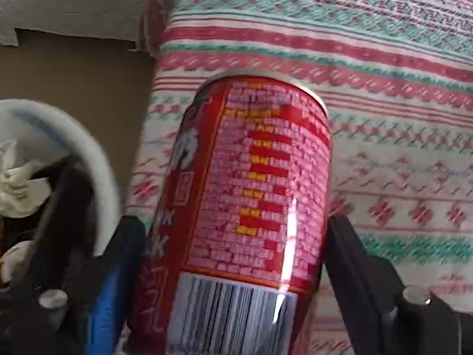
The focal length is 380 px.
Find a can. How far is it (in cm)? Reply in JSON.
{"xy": [226, 285], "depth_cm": 8.1}
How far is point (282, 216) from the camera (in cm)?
9.2
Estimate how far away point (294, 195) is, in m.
0.10
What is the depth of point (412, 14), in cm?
30.9
